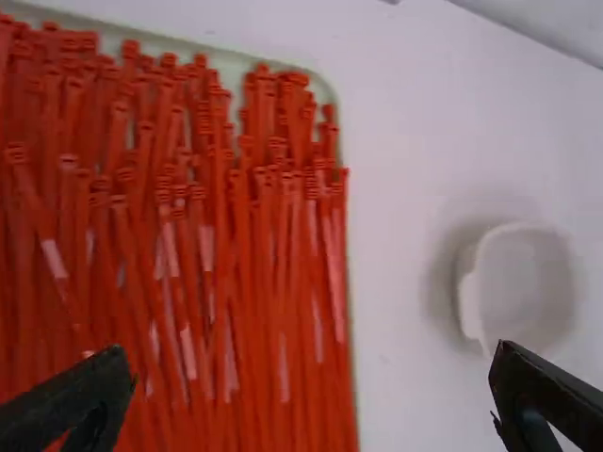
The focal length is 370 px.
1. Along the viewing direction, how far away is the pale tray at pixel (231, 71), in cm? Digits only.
26.6
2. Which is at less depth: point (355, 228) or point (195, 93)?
point (195, 93)
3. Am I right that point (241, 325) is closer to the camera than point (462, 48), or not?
Yes
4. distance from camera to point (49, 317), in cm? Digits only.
19.4
